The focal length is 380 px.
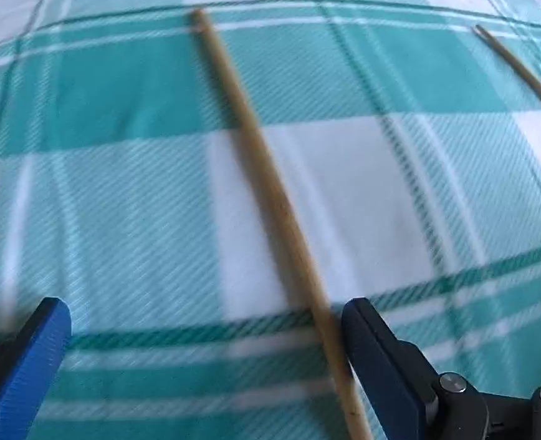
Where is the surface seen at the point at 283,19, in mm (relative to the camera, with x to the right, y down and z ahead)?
(11, -110, 193)

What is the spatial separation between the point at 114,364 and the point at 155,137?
8.9 centimetres

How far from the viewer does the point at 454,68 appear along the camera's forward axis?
19.4cm

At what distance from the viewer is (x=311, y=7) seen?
0.202 m

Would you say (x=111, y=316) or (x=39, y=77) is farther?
(x=39, y=77)

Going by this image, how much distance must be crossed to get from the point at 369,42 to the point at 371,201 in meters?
0.103

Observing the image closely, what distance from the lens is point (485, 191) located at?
0.154 meters

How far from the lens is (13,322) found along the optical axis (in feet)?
0.349

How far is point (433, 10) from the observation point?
0.732 feet

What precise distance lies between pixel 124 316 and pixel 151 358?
0.054ft

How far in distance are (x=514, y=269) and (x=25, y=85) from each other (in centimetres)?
24.2

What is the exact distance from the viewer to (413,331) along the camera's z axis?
12.3 cm

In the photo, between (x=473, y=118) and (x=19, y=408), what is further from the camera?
(x=473, y=118)

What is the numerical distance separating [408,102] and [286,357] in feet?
0.424

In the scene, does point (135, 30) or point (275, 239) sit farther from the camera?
point (135, 30)

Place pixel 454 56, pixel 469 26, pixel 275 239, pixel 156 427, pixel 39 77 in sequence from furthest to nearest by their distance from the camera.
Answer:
pixel 469 26 → pixel 454 56 → pixel 39 77 → pixel 275 239 → pixel 156 427

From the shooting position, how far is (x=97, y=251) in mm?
123

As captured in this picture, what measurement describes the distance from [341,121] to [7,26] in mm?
207

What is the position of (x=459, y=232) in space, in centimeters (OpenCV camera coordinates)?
(7.7, 0.6, 14.3)

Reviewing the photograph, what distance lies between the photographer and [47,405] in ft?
0.316

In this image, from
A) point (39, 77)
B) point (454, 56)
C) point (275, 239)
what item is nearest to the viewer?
point (275, 239)

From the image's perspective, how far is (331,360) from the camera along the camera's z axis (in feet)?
0.380

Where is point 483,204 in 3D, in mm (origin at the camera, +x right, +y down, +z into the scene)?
(95, -5, 151)
